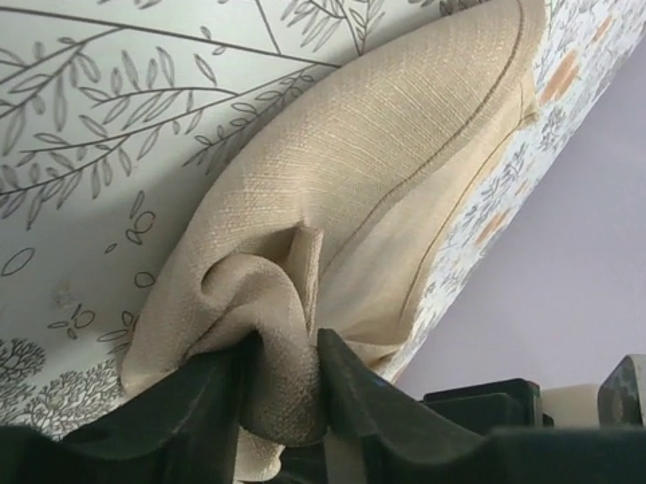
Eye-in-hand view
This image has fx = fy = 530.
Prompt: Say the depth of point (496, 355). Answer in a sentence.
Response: Relative to the camera, point (496, 355) sits at a depth of 0.669 m.

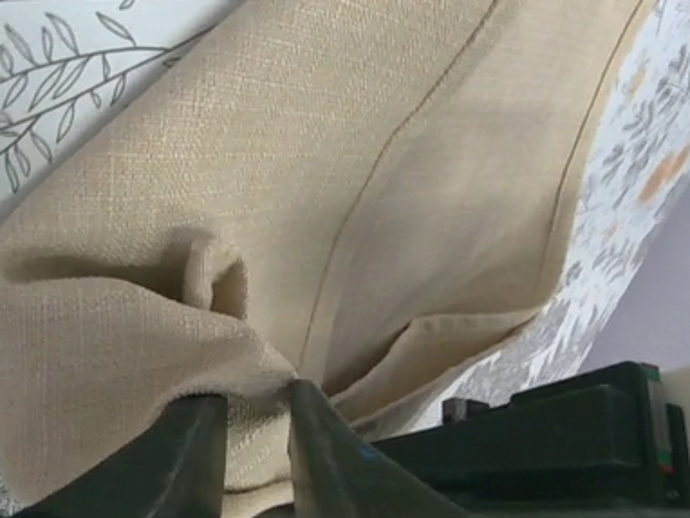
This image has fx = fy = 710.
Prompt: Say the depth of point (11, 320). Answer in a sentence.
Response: Relative to the camera, point (11, 320) sits at a depth of 0.124 m.

